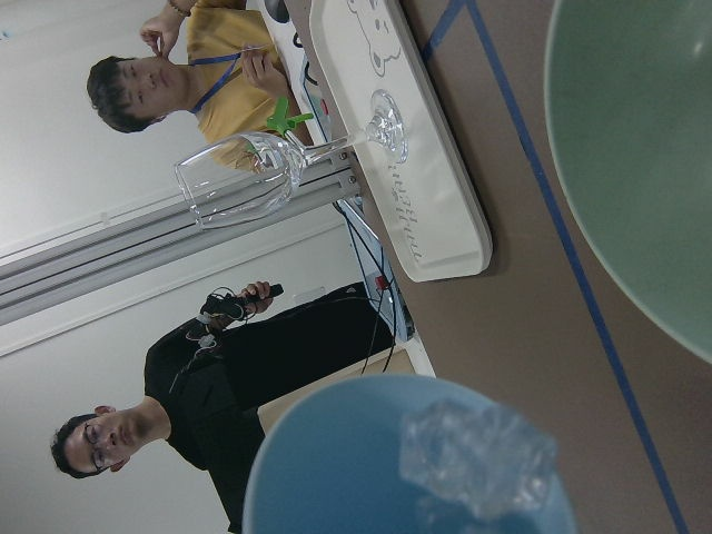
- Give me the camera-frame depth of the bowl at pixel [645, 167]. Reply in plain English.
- The estimated depth of the bowl at pixel [645, 167] from the camera is 7.1 in.
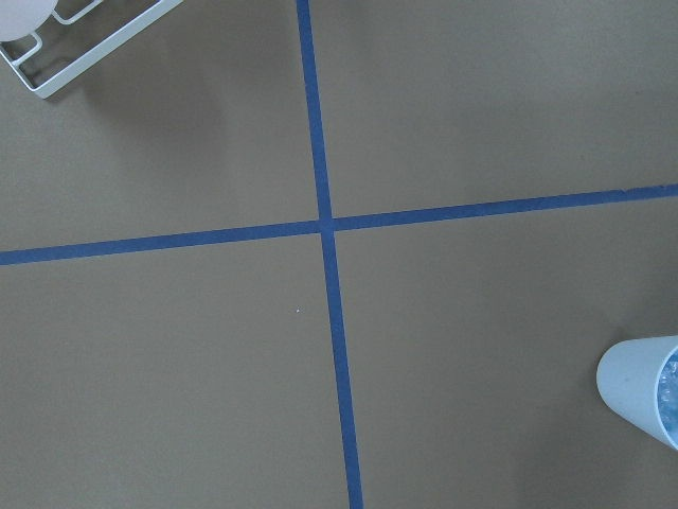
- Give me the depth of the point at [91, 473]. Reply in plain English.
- The estimated depth of the point at [91, 473] from the camera is 14.1 in.
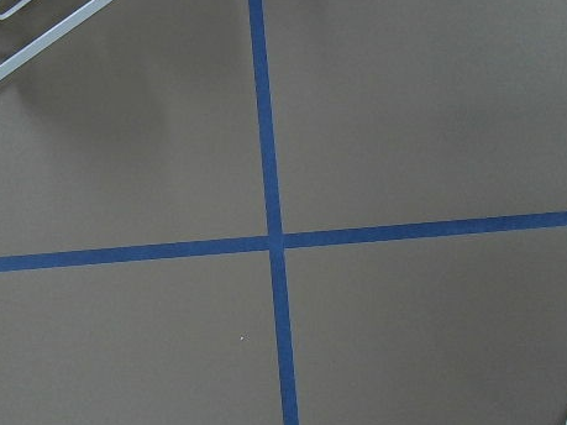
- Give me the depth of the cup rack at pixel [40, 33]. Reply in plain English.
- The estimated depth of the cup rack at pixel [40, 33] from the camera is 15.7 in.
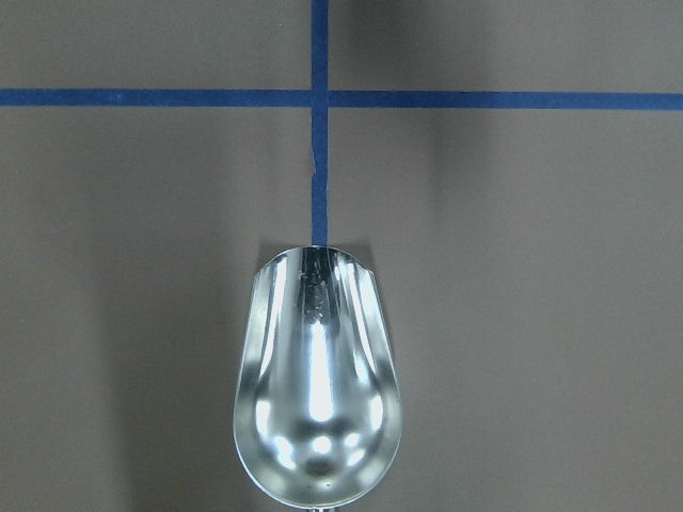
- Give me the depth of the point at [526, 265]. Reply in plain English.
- The estimated depth of the point at [526, 265] from the camera is 12.4 in.
